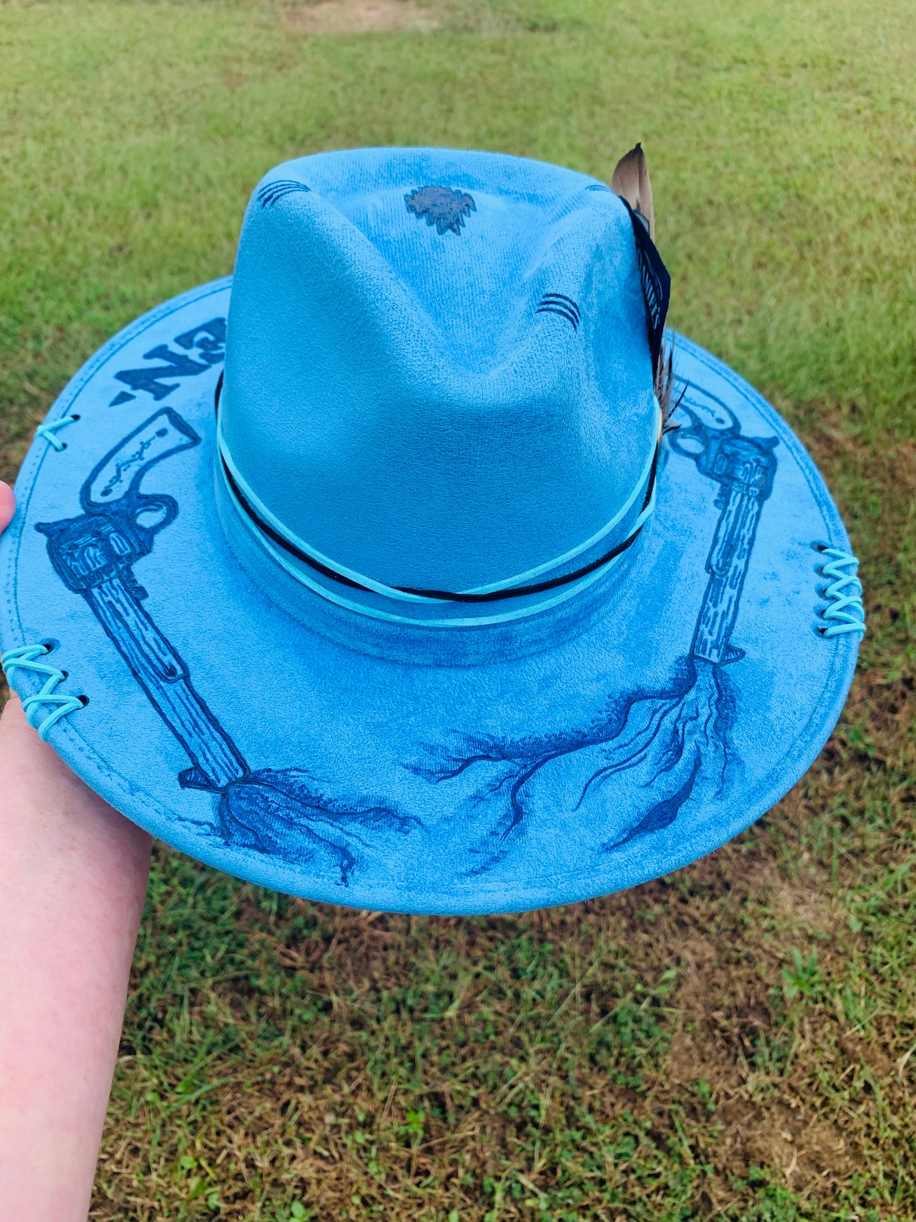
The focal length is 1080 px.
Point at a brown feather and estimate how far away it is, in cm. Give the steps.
Pixel: (635, 184)
Endpoints: (625, 153), (653, 241)
Apparent size = √((653 - 625)² + (241 - 153)²) = 92 px
True size ≈ 4.0 cm
Depth = focal length · true size / apparent size = 1080 · 4.0 / 92 = 47.0 cm
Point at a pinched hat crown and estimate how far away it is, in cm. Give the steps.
Pixel: (440, 366)
Endpoints: (308, 156), (561, 574)
Apparent size = √((561 - 308)² + (574 - 156)²) = 489 px
True size ≈ 17.5 cm
Depth = focal length · true size / apparent size = 1080 · 17.5 / 489 = 38.7 cm
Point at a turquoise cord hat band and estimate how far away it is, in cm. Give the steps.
Pixel: (433, 598)
Endpoints: (250, 532), (619, 557)
Apparent size = √((619 - 250)² + (557 - 532)²) = 370 px
True size ≈ 14.3 cm
Depth = focal length · true size / apparent size = 1080 · 14.3 / 370 = 41.7 cm
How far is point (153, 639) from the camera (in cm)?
43.2
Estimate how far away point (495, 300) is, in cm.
38.4
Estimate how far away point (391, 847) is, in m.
0.393
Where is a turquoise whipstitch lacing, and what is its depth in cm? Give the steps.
Pixel: (842, 594)
Endpoints: (838, 548), (845, 632)
Apparent size = √((845 - 838)² + (632 - 548)²) = 84 px
True size ≈ 3.7 cm
Depth = focal length · true size / apparent size = 1080 · 3.7 / 84 = 47.6 cm
